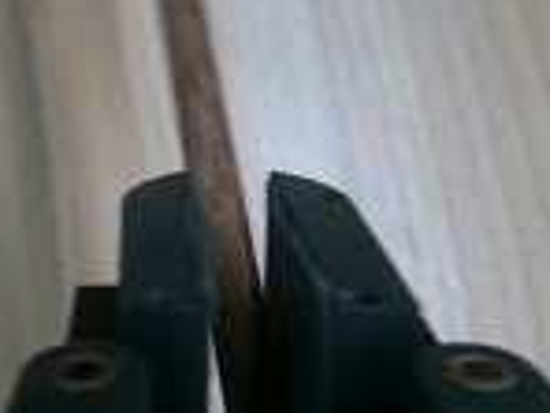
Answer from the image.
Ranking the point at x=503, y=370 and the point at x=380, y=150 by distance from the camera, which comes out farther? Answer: The point at x=380, y=150
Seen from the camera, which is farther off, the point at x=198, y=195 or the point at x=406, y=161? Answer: The point at x=406, y=161
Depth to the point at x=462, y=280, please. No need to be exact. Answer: 198mm
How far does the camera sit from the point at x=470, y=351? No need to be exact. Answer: 79mm
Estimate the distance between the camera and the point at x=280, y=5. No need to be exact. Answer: 201mm
